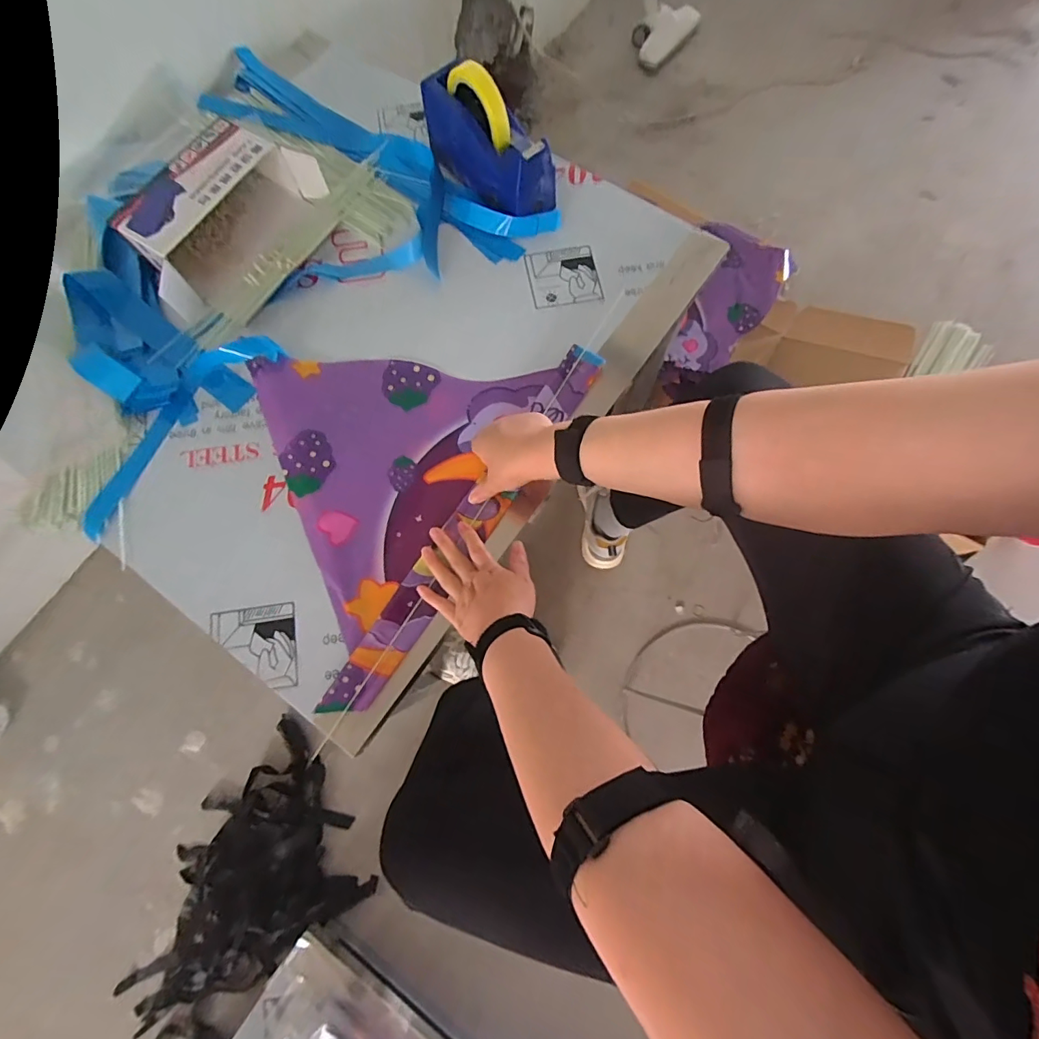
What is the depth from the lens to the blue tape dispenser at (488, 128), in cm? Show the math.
Edges: (431, 73), (544, 213)
Physical size across the line of sight ≈ 23.5 cm
Size in the image = √((544 - 431)² + (213 - 73)²) = 180 px
Focal length ≈ 480 px
Depth = focal length × physical size / size in the image = 480 × 23.5 / 180 = 62.7 cm
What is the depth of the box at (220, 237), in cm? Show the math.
Edges: (315, 157), (164, 310)
Physical size across the line of sight ≈ 28.3 cm
Size in the image = √((315 - 164)² + (310 - 157)²) = 215 px
Depth = focal length × physical size / size in the image = 480 × 28.3 / 215 = 63.2 cm
